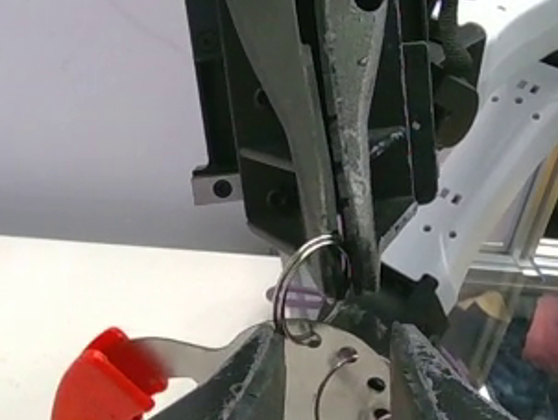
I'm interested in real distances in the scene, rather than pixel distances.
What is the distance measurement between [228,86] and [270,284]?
519mm

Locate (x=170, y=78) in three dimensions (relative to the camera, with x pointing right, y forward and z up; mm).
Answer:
(-103, 717, 125)

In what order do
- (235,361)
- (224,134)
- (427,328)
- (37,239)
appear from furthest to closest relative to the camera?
(37,239)
(427,328)
(224,134)
(235,361)

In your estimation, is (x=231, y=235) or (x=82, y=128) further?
(x=231, y=235)

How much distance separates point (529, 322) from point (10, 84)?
0.56 meters

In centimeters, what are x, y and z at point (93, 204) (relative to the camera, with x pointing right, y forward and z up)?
(-19.2, 77.5, 0.5)

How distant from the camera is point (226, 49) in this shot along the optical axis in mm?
211

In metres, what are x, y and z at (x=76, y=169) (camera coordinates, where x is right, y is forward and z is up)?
(-0.203, 0.756, 0.040)

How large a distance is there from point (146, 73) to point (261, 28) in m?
0.54

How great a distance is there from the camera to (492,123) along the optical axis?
1.657 feet

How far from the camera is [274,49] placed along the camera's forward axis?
0.605ft

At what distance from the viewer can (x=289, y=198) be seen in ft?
0.68

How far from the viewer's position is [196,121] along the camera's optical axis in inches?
29.10

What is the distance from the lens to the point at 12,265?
688 mm

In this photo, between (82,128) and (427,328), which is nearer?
(427,328)

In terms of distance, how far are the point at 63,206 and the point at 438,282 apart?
443mm

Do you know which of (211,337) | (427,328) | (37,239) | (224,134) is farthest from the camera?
(37,239)

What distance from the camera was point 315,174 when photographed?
0.532 ft

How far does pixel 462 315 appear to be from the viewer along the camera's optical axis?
73.0 cm

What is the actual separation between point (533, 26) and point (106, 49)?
0.42m

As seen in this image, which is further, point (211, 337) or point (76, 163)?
point (76, 163)

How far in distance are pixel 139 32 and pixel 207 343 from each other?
0.963 ft

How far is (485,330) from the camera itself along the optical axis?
71.4cm
